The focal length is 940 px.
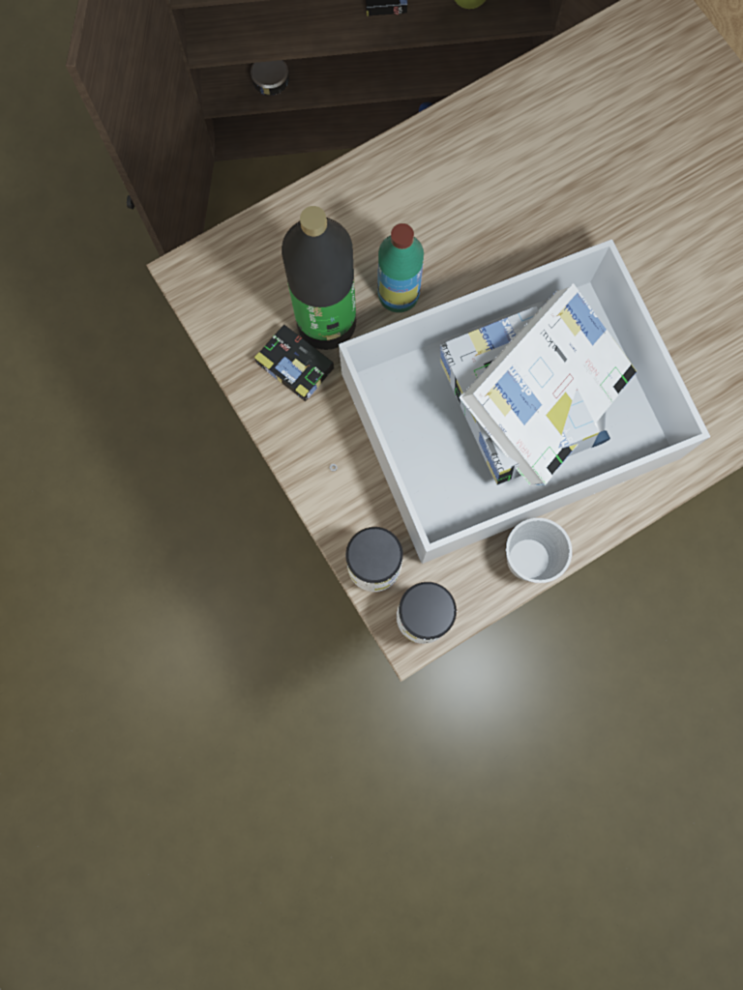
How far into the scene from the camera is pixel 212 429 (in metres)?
2.185

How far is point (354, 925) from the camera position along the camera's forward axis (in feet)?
6.452

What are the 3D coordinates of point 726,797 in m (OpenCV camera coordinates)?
(0.762, 0.650, 2.017)

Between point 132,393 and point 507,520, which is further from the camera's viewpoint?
point 132,393

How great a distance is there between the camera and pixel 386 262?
1251 millimetres

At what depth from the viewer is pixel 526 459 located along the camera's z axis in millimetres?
1199

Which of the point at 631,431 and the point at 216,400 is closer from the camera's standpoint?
the point at 631,431

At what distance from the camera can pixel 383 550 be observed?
1.202 meters

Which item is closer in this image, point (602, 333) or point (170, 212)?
point (602, 333)

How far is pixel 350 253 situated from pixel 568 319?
12.13 inches

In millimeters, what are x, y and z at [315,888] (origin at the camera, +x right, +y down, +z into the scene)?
(-117, 832, 1981)

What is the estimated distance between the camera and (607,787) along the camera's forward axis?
202.1 centimetres

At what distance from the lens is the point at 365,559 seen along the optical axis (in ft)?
3.935

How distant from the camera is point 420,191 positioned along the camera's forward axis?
4.670 feet

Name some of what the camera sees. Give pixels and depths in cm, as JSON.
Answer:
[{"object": "bottle", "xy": [320, 278], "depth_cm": 114.1}]

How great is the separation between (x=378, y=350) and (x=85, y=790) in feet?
4.158

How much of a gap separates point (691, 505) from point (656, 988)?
1.029 meters

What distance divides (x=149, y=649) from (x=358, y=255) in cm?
108.5
